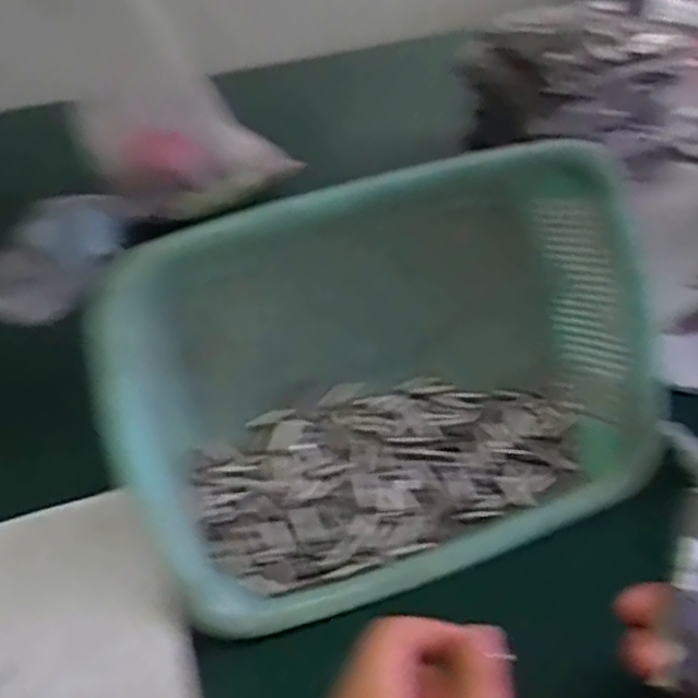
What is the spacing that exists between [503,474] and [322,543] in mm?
121

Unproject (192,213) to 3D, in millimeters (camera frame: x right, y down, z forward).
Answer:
(-159, -138, 788)

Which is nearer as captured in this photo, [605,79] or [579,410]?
[579,410]

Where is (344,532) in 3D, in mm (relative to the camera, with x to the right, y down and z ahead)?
(-3, 107, 457)

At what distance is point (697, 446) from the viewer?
49.2cm

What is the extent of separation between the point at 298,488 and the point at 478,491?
0.111m

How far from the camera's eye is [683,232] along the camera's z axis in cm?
73.0

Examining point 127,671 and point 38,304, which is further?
point 38,304

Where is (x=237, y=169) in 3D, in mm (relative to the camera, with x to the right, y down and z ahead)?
(-114, -183, 793)

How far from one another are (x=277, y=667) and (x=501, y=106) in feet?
2.056

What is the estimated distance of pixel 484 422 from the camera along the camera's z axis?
19.70 inches

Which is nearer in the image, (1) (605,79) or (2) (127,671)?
(2) (127,671)

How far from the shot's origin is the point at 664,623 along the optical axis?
352 millimetres

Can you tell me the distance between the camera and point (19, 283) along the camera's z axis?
2.367ft

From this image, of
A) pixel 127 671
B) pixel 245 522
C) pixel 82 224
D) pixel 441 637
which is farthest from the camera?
pixel 82 224

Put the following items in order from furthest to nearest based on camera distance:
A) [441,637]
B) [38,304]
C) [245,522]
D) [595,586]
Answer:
[38,304], [595,586], [245,522], [441,637]

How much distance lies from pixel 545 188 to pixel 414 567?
227 mm

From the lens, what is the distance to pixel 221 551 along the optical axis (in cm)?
44.0

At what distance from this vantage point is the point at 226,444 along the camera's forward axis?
1.530 feet

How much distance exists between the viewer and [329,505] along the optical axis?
1.508ft

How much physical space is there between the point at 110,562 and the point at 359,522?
5.57 inches

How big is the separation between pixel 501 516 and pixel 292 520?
12.6 centimetres

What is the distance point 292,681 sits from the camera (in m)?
0.417
